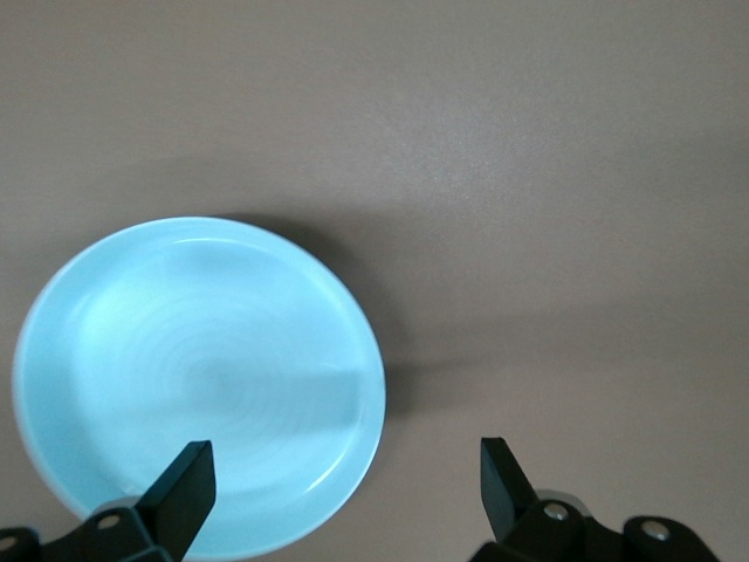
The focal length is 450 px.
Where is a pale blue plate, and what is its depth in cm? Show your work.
Position in the image: (198, 375)
Edge pixels: (26, 320), (377, 449)
Apparent size = sqrt((377 - 26)**2 + (449 - 320)**2) = 374 px
Real size ~ 19.2 cm
Depth = focal length * real size / apparent size = 450 * 19.2 / 374 = 23.1 cm
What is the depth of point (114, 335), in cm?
24.5
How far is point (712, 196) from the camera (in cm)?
24.9
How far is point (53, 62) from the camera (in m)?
0.222
